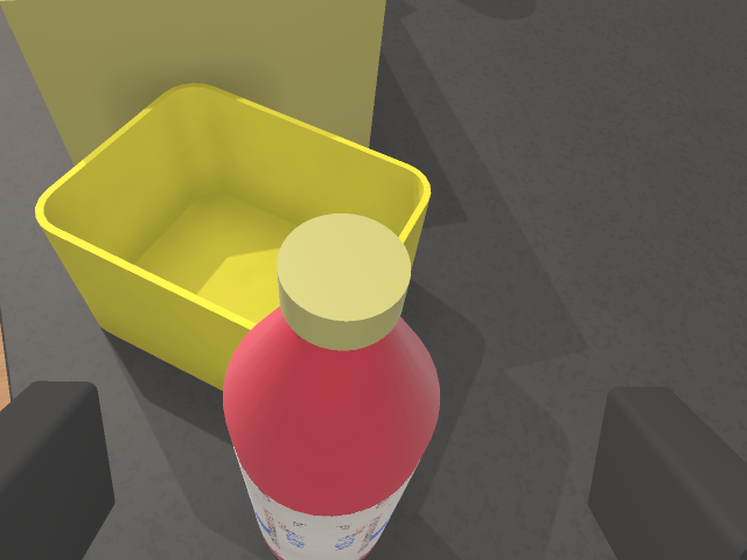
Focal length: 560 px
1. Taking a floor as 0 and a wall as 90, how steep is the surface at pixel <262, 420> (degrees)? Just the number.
64
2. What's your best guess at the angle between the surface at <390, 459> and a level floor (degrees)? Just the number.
64
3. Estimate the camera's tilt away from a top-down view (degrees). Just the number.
36
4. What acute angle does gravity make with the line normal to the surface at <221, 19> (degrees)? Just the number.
90
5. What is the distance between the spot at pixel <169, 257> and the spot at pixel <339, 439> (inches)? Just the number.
10.7
